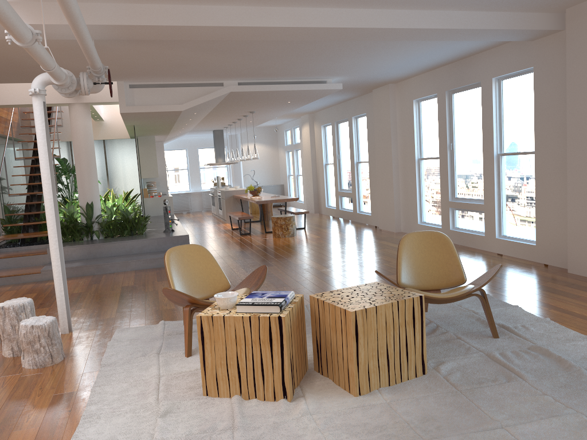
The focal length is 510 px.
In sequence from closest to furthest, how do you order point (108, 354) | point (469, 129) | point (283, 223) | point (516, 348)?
point (516, 348) → point (108, 354) → point (469, 129) → point (283, 223)

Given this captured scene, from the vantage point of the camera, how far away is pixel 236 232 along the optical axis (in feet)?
35.8

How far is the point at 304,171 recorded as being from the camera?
1448cm

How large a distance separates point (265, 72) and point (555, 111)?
149 inches

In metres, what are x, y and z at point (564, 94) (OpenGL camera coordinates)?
(2.97, 1.37, -5.56)

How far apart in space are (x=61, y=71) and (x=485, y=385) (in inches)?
153

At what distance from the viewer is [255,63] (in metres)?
6.56

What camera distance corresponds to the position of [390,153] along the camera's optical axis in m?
9.36

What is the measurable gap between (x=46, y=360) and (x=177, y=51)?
3512mm

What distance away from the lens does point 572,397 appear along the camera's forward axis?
110 inches

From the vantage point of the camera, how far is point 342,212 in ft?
40.3

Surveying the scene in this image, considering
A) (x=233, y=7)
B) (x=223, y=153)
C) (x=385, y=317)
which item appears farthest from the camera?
(x=223, y=153)

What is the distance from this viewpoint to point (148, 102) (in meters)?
7.45

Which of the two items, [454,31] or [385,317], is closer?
[385,317]

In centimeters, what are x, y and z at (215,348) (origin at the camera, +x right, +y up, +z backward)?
(-46, -77, -303)

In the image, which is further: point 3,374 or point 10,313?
point 10,313

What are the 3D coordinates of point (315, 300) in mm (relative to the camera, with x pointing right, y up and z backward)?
(142, -518, -3270)

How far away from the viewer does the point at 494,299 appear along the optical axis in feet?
15.5

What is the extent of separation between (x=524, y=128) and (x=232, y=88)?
4107mm

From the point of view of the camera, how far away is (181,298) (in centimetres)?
384

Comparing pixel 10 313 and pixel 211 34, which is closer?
pixel 10 313

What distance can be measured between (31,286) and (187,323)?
395 centimetres

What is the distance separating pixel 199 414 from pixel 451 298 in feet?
6.27
